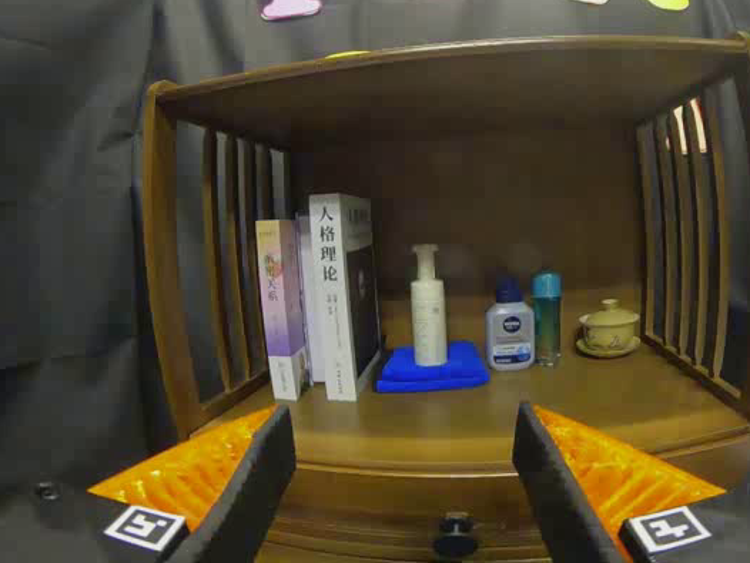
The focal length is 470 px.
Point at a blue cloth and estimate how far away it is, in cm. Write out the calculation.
Position in the image: (401, 375)
Edge pixels: (381, 371), (481, 362)
Size in pixels = sqrt((481 - 381)^2 + (371 - 362)^2) = 100 px
Real size ≈ 12.2 cm
Depth = focal length * real size / size in pixels = 470 * 12.2 / 100 = 57.3 cm
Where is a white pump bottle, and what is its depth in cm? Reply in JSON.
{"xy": [427, 290], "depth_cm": 59.1}
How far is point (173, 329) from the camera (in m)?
0.40
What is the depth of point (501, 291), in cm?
58.3
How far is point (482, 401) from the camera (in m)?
0.48
